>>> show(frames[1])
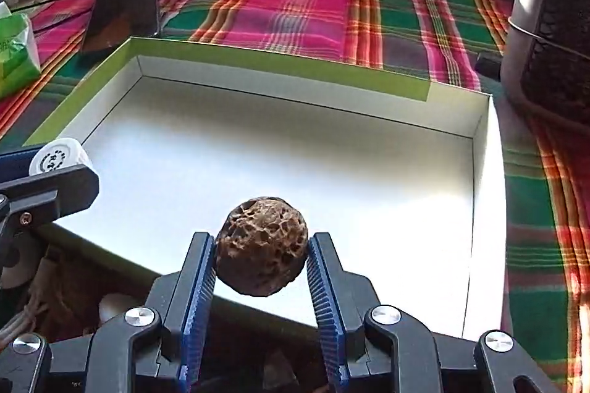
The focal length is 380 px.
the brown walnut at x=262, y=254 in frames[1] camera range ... 10.5 centimeters
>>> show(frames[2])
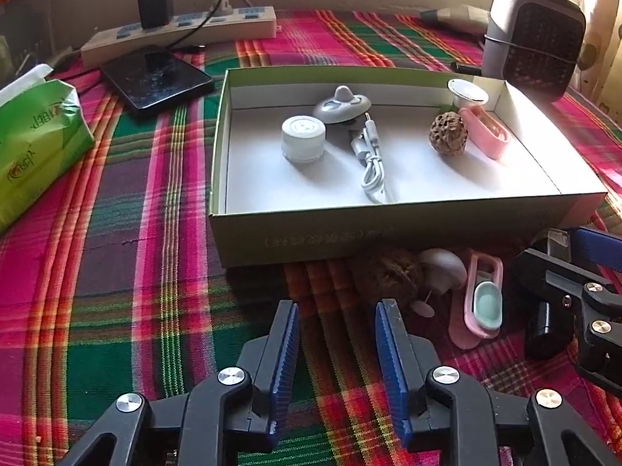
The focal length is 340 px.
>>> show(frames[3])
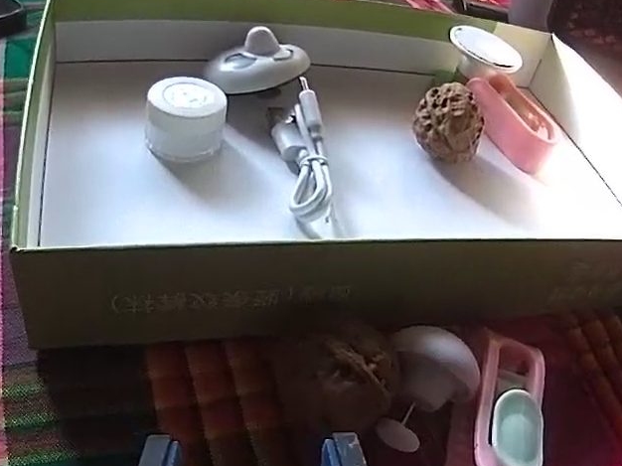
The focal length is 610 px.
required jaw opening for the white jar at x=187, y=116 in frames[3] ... 2.6 centimeters
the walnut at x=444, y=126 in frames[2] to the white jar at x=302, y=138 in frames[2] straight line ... 9.6 centimeters
